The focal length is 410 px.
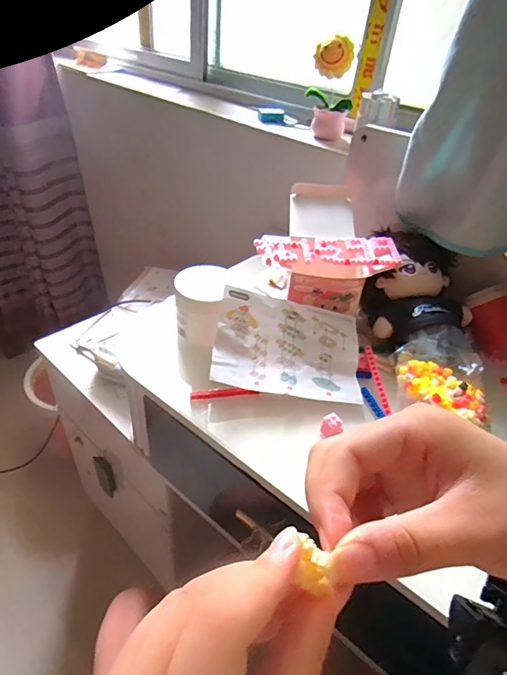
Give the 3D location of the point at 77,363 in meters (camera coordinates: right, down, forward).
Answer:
(-0.303, 0.045, 0.716)

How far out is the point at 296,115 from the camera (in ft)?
2.525

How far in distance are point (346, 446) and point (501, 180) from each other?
452 millimetres

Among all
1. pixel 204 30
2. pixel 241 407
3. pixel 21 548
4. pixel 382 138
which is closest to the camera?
pixel 241 407

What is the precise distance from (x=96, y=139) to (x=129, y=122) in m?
0.152

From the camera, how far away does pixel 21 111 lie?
1024mm

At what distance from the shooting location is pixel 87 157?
3.704 ft

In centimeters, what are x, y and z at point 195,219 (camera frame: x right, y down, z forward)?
(-14.1, -28.5, 100.5)

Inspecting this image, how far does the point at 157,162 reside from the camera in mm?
979

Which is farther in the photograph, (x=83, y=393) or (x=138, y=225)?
(x=138, y=225)

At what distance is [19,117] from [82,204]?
0.273 metres

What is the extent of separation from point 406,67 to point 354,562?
1.370m

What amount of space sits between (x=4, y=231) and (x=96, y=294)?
318 millimetres

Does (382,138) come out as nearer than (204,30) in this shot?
Yes

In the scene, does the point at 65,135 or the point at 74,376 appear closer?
the point at 74,376

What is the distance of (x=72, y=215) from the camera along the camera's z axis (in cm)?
124.3

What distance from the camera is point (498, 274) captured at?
1.747 feet

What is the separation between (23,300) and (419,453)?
4.718 feet

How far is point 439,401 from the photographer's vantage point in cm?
39.5

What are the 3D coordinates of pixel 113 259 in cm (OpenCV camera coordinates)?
(-43.9, -24.7, 130.2)

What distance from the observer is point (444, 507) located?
0.519 ft

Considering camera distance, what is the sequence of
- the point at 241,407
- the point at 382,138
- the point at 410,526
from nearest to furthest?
the point at 410,526 < the point at 241,407 < the point at 382,138

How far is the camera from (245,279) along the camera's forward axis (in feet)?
2.066
